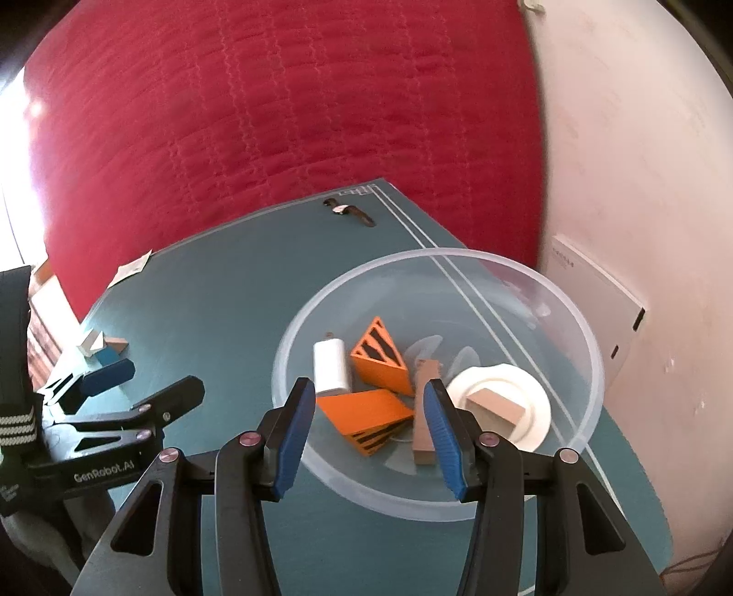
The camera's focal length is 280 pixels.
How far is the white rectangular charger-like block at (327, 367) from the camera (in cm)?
18.4
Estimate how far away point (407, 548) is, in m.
0.111
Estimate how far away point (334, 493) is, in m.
0.142
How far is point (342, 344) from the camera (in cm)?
19.7
